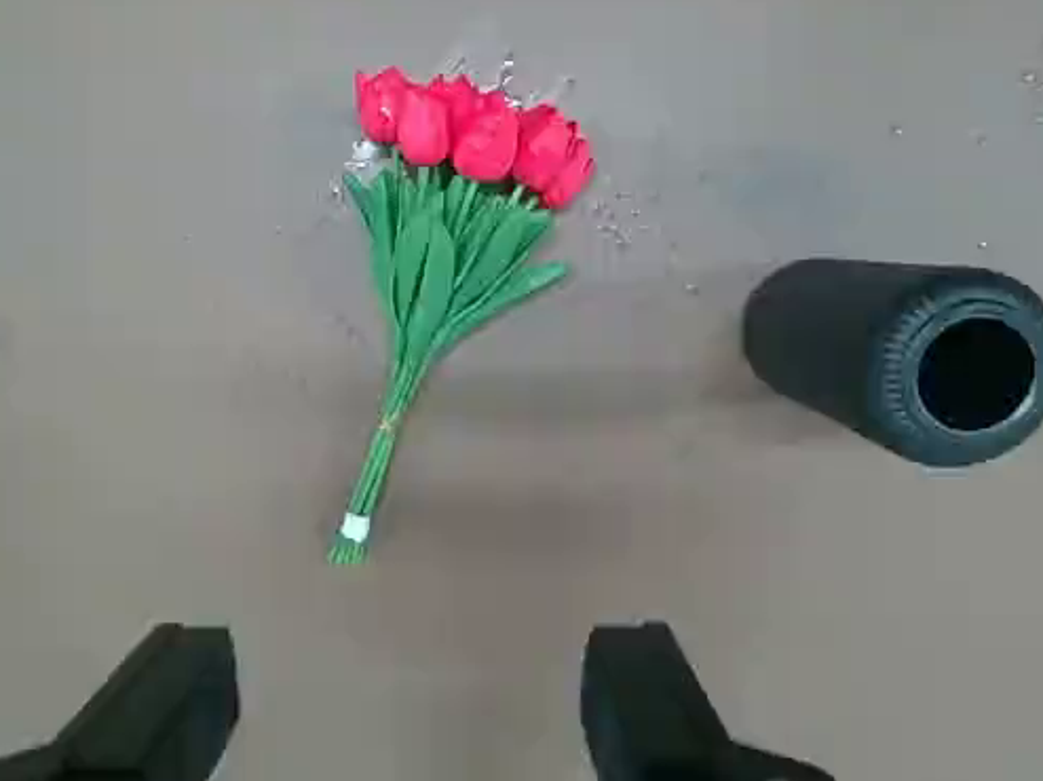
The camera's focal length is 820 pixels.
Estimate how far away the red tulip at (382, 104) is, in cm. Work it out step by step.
Real size: about 4.3 cm
Edge pixels: (382, 70), (382, 142)
Size in pixels = 142 - 70 = 72 px
Depth = focal length * real size / size in pixels = 820 * 4.3 / 72 = 49.0 cm
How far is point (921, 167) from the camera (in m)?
0.537
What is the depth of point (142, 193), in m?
0.544
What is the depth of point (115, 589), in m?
0.591
